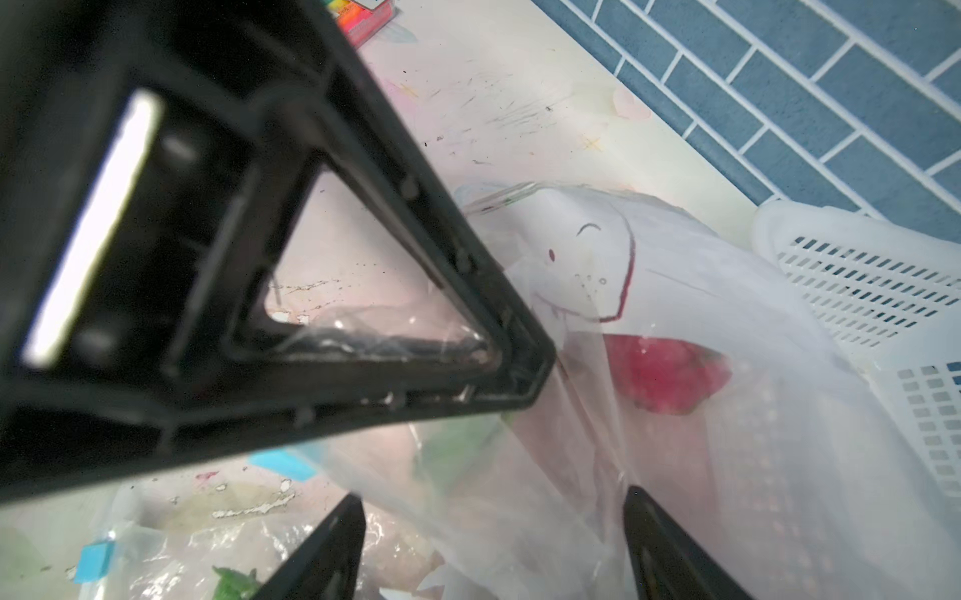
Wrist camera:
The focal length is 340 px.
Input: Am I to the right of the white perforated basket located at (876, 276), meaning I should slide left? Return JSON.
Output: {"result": false}
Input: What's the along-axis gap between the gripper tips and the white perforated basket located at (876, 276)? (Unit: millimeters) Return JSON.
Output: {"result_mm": 178}
